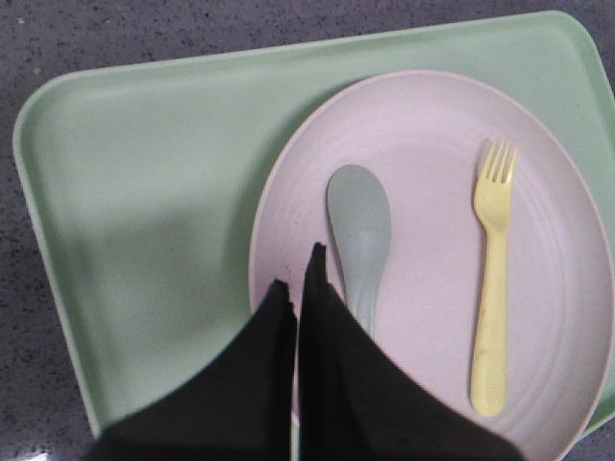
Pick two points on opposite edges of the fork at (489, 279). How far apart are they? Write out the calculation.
Real size ~ 16.2 cm
Edges: (484, 415), (496, 142)
Apparent size = sqrt((496 - 484)**2 + (415 - 142)**2) = 273 px
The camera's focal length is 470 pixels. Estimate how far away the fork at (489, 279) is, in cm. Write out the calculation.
Distance = focal length * real size / apparent size = 470 * 16.2 / 273 = 27.9 cm
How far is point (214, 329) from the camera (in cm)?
22.6
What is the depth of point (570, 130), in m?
0.339
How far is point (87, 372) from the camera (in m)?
0.201
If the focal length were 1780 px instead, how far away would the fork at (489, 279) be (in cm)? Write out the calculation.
Distance = focal length * real size / apparent size = 1780 * 16.2 / 273 = 105.6 cm
